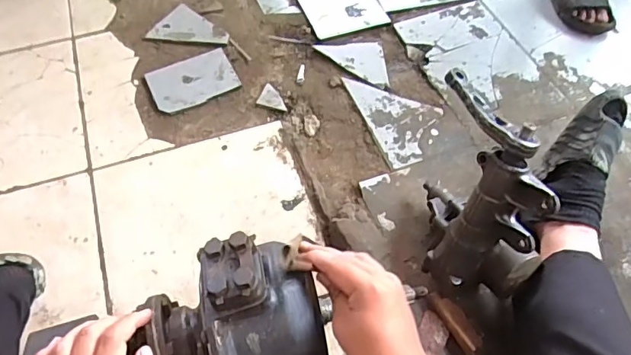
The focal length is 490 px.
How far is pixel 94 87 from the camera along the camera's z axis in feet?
3.607

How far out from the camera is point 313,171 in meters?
0.992

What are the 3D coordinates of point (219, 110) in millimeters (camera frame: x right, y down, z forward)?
(-208, -146, 1068)

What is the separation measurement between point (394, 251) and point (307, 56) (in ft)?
1.678

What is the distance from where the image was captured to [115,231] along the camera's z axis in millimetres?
923

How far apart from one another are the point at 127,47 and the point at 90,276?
21.79 inches

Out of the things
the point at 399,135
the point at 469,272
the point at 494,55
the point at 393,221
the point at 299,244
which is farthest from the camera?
the point at 494,55

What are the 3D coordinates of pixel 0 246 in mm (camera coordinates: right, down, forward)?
(-566, 124, 888)

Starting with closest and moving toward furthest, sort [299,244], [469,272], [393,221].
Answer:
1. [299,244]
2. [469,272]
3. [393,221]

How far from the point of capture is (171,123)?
1054mm

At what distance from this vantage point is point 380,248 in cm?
87.6

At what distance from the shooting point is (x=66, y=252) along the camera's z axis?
0.897 meters

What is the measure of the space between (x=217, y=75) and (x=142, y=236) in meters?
0.394

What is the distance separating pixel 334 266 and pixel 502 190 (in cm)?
33.5

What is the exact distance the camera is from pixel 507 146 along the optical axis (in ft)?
2.220

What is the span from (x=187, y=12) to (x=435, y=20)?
1.972ft

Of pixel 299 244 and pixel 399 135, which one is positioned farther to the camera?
pixel 399 135

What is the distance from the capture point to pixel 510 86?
1.084 metres

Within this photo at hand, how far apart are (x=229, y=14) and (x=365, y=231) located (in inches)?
26.12

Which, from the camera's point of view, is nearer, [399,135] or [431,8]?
[399,135]

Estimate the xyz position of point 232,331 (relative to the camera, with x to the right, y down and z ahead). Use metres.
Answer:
(-0.078, 0.144, 0.462)

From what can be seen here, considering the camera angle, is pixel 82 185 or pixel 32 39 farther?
pixel 32 39

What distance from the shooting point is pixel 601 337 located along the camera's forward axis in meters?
0.610
